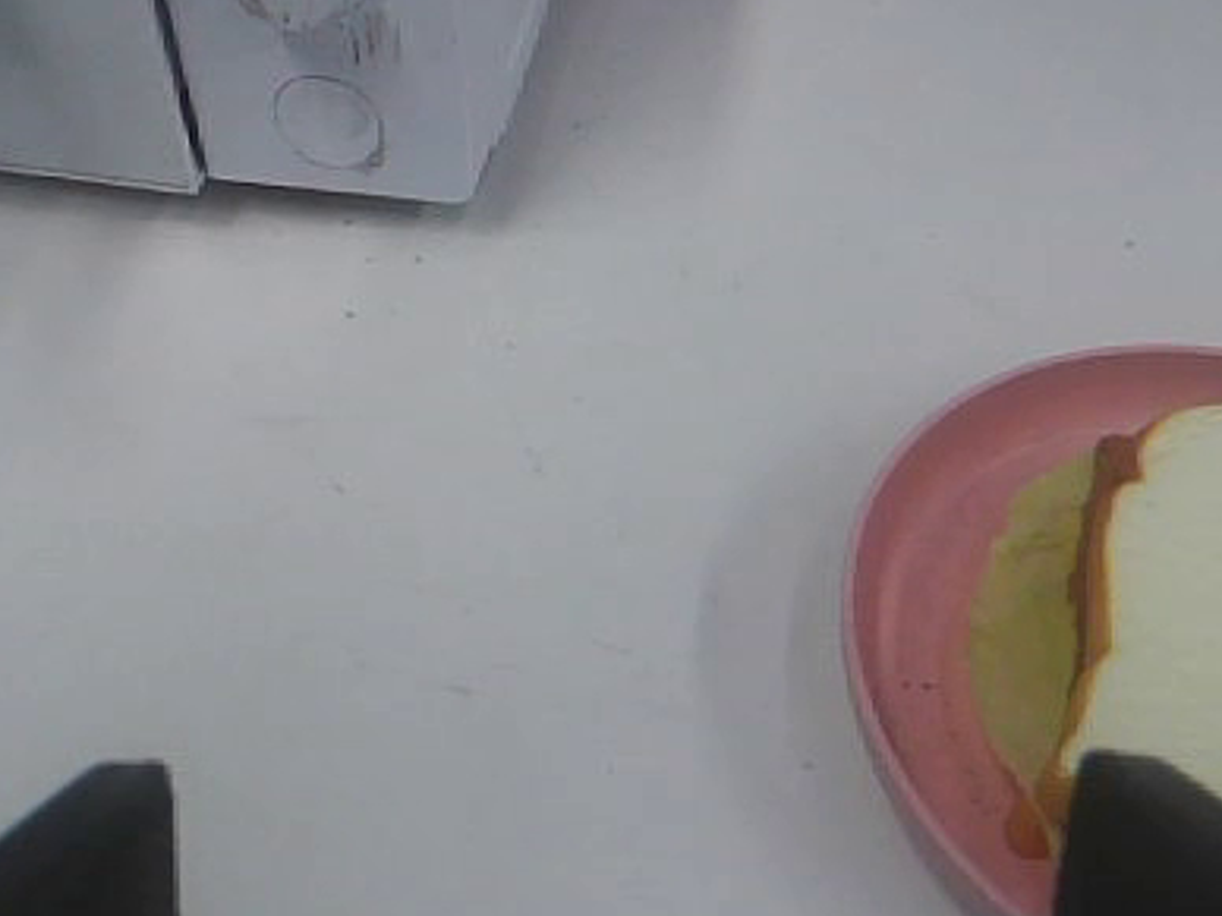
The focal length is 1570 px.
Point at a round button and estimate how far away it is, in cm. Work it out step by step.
Location: (335, 127)
Endpoints: (275, 122), (379, 122)
Span in the image = 379 − 275 = 104 px
True span ≈ 3.5 cm
Depth = focal length × true span ÷ span in the image = 1570 × 3.5 ÷ 104 = 52.8 cm
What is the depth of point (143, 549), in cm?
45.0
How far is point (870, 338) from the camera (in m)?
0.51
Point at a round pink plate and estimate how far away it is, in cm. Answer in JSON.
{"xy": [936, 508], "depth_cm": 44.0}
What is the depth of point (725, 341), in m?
0.51
